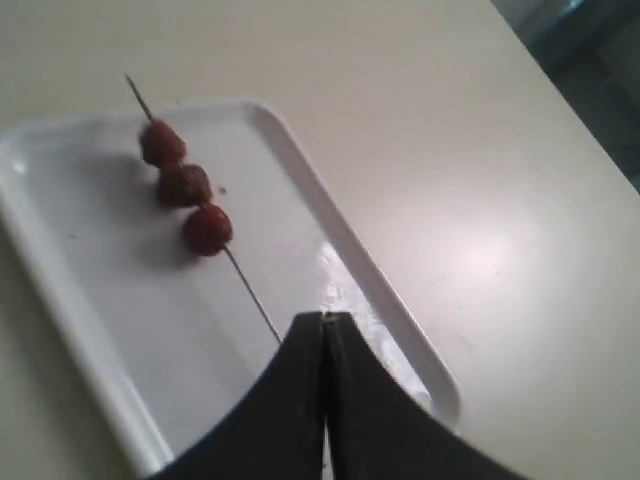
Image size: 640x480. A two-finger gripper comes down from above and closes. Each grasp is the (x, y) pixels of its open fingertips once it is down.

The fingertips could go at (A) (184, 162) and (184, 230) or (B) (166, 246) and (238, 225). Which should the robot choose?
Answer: B

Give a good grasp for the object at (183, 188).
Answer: [[149, 204], [216, 185]]

